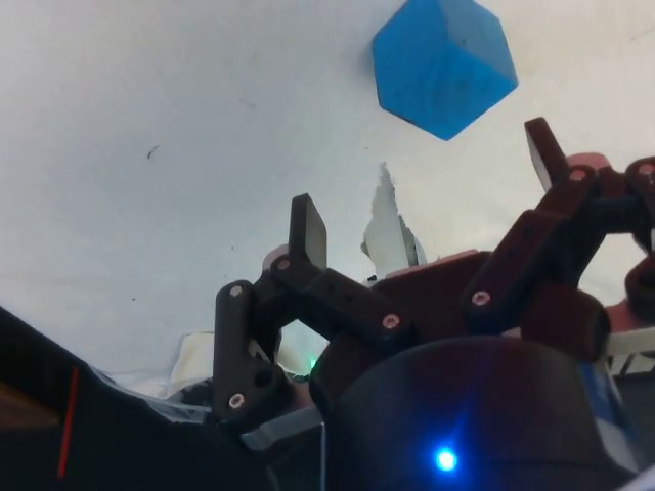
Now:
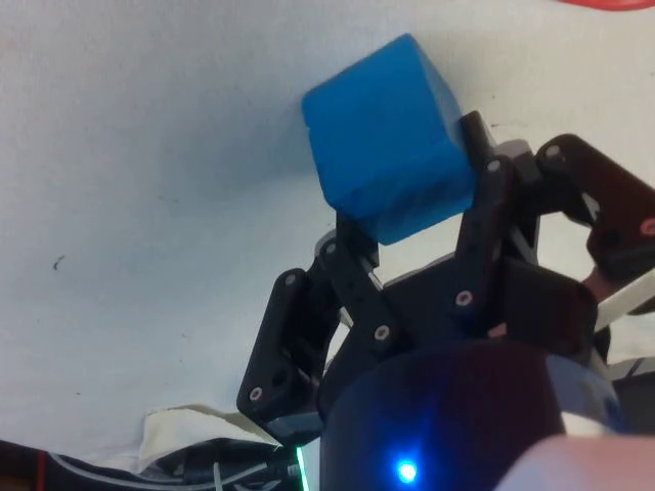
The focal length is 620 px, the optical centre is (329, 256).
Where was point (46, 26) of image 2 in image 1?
out of view
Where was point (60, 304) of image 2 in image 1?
[144, 195]
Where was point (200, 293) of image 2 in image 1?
[255, 203]
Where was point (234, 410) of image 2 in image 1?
hidden
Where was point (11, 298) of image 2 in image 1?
[108, 182]
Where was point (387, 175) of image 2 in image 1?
[423, 69]
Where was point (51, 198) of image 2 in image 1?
[163, 88]
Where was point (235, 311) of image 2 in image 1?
[280, 229]
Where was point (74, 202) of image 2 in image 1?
[178, 94]
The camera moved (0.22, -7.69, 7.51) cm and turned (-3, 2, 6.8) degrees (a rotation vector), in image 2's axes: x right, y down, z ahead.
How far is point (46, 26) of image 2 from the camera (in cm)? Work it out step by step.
In image 1: out of view, so can't triangulate
Depth ≈ 19.8 cm
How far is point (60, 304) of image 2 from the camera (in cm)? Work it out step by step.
In image 1: (144, 195)
Lens distortion: small
With the camera's turn undone = (144, 195) rotated by (3, -2, -6.8) degrees = (111, 185)
Shift in y = 185 - 304 = -119 px
Pixels from centre = 185 - 256 = -71 px
Depth = (focal length × move down - pixels from centre × move ahead) / shift = (620 × (-7.69) - (-71) × 7.51) / (-119) = (-4767.8 - (-533.21)) / (-119) = -4234.59 / (-119) = 35.6 cm
